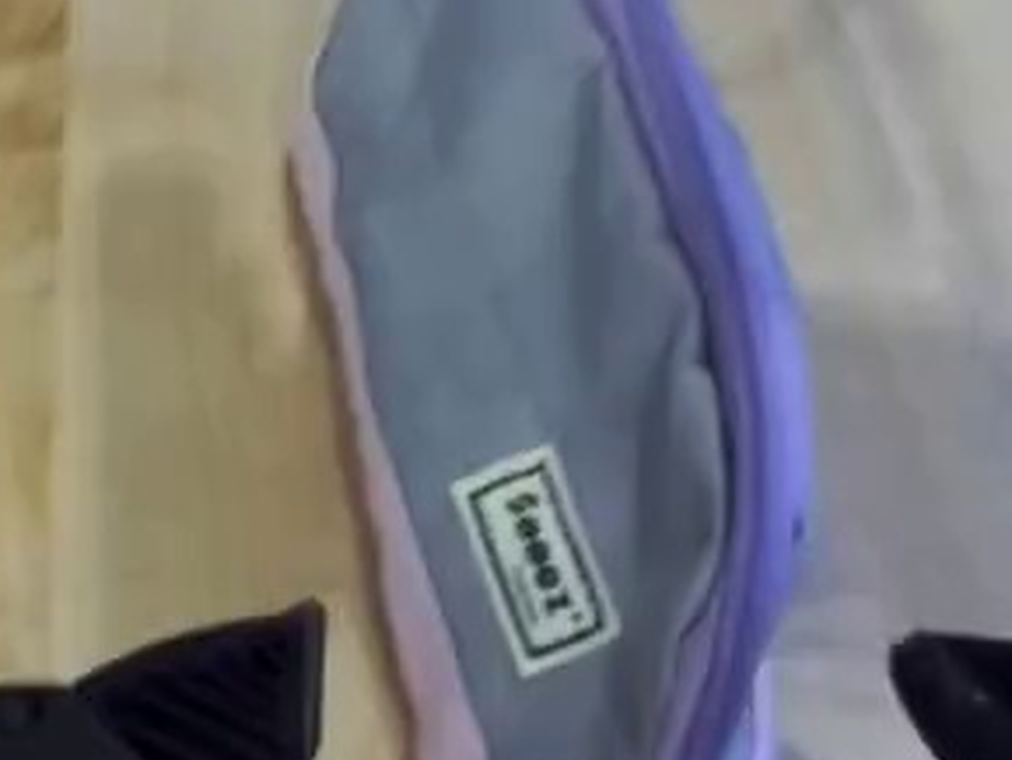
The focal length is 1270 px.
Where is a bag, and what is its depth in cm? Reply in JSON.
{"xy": [527, 183], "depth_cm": 23.0}
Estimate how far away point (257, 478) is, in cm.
29.0
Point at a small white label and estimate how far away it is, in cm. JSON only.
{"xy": [520, 506], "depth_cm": 22.6}
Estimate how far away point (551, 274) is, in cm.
22.4
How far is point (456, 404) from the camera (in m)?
0.239
